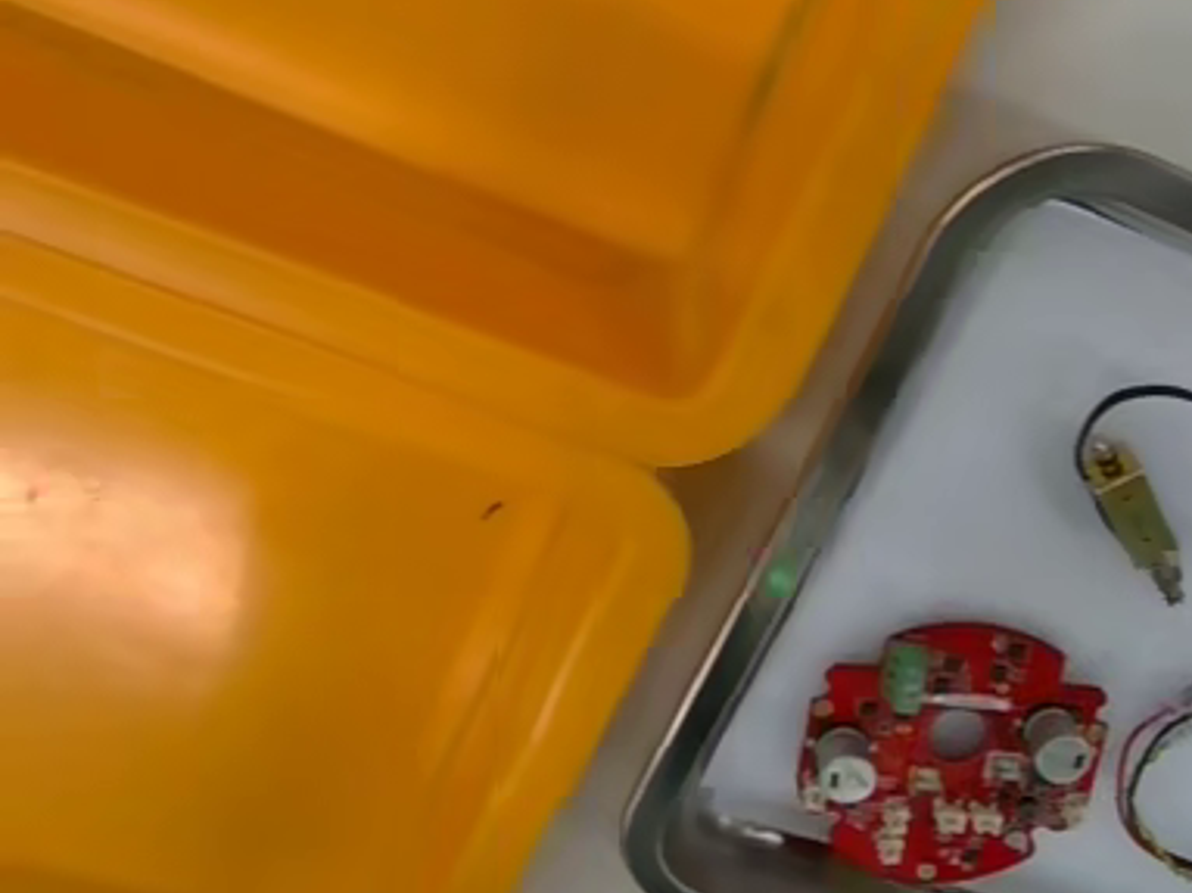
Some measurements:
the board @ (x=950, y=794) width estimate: 8.6 cm.
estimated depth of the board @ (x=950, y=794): 37.2 cm.
